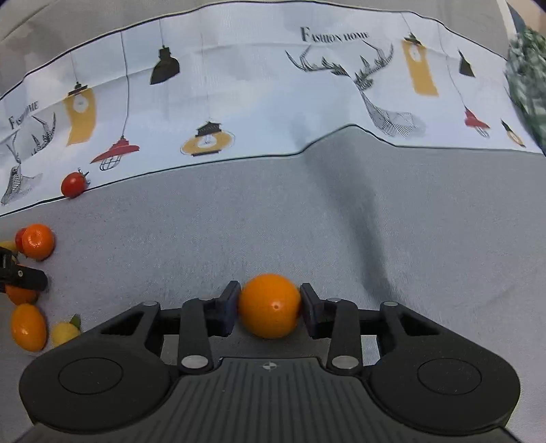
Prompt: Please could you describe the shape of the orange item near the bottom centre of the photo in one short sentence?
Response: It is round, like a small ball.

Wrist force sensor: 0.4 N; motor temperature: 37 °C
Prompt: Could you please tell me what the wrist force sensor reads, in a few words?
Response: 0.4 N

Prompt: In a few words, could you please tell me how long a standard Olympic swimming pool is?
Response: 50 metres long

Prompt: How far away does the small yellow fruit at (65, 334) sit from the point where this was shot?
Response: It's about 12.8 centimetres away.

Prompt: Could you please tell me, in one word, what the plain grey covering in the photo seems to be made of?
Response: Fabric

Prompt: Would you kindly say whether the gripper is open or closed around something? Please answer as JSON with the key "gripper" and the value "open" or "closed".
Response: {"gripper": "closed"}

